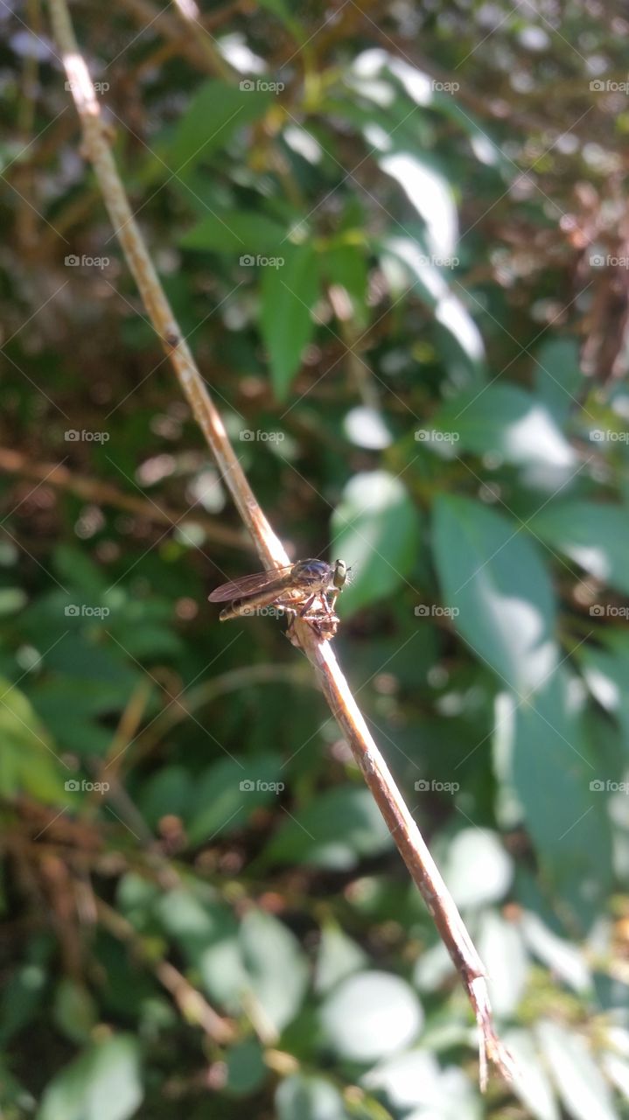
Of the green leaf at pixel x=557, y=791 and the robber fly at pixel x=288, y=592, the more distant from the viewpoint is the green leaf.
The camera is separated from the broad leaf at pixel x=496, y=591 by 23 cm.
